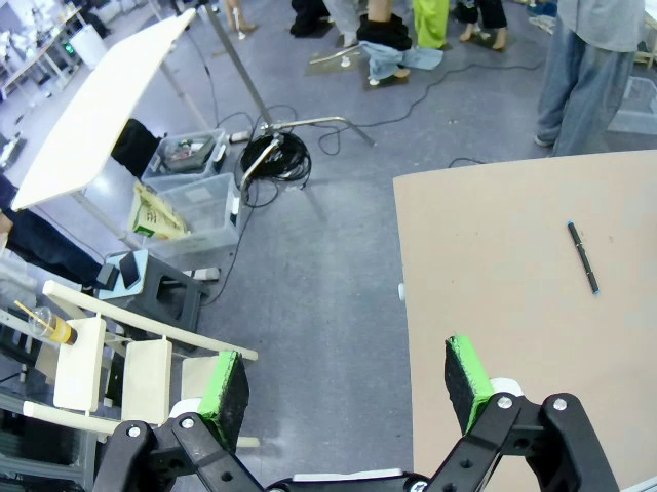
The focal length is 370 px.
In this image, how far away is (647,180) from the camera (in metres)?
0.521

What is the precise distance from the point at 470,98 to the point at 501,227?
5.351ft

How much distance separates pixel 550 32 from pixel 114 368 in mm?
3447

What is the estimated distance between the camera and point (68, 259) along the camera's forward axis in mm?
1593

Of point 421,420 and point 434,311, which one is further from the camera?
point 434,311

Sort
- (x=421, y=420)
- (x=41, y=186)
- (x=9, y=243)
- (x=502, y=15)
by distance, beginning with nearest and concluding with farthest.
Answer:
(x=421, y=420) < (x=41, y=186) < (x=9, y=243) < (x=502, y=15)

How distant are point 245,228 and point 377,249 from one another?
68.9cm

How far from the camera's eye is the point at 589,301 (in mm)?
469

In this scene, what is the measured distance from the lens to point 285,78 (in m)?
2.417

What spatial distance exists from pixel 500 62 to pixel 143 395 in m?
2.569

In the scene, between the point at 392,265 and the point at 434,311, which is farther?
the point at 392,265

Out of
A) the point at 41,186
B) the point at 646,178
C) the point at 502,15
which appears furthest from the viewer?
the point at 502,15

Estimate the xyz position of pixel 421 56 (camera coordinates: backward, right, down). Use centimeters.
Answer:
(-209.8, 59.3, -123.8)

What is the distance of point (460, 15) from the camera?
80.85 inches

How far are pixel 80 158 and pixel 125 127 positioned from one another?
3.527 ft

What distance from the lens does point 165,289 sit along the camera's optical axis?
1.680 m

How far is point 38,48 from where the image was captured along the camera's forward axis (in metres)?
3.957

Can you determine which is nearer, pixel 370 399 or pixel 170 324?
pixel 370 399

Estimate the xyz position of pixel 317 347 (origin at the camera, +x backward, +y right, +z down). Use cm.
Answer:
(-145.3, -4.2, 38.6)

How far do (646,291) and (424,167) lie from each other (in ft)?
4.536

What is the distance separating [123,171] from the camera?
8.141ft

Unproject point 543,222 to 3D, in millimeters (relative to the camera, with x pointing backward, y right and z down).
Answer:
(-551, 360, -48)

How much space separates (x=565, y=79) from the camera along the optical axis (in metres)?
1.133
